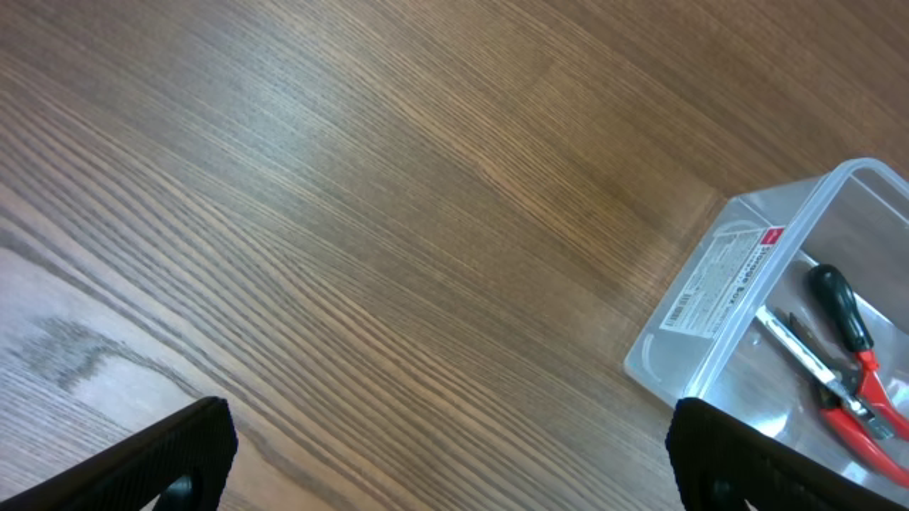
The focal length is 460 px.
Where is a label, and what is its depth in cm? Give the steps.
Pixel: (740, 249)
Opposite edges: (686, 334), (751, 230)
Apparent size = √((751 - 686)² + (334 - 230)²) = 123 px
Real size ≈ 7.9 cm
Depth = focal length · real size / apparent size = 460 · 7.9 / 123 = 29.5 cm
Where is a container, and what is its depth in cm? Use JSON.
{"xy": [673, 364], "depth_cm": 27.5}
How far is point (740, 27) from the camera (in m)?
0.347
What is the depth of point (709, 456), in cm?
8.1
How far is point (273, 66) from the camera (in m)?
0.305
